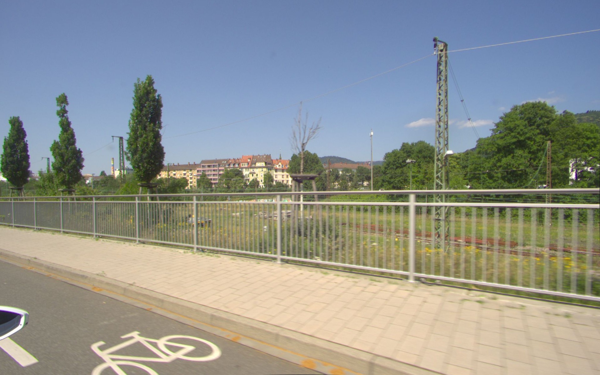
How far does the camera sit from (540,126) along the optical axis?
67.8 metres

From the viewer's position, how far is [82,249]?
7.71 metres

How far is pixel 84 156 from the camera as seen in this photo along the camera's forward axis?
52.5 feet

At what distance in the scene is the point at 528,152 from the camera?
67.6 metres

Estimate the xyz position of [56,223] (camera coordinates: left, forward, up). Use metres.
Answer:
(9.13, 11.47, -1.09)

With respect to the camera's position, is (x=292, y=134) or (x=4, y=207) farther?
(x=4, y=207)

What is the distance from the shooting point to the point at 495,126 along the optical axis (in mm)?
75766

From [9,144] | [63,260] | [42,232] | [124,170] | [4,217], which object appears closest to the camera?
[63,260]

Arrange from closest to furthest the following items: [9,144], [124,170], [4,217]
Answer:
[4,217], [9,144], [124,170]

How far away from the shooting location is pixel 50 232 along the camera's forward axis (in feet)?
36.5

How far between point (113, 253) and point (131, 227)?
2997 mm

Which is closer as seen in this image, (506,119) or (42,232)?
(42,232)

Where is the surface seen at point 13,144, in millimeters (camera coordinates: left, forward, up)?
(17744, 18963, 2878)

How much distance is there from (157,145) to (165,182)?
6.44 ft

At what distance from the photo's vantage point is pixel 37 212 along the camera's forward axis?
12.4 m

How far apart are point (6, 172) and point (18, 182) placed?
77 cm

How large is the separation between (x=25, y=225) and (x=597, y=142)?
85.9 m

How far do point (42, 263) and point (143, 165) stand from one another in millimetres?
5285

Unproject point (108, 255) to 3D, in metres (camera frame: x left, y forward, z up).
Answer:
(4.37, 6.99, -1.36)

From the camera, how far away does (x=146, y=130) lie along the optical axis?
38.4 feet

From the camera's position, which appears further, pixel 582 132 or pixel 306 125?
pixel 582 132

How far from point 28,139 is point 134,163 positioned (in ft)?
46.7

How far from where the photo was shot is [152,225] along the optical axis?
9908mm
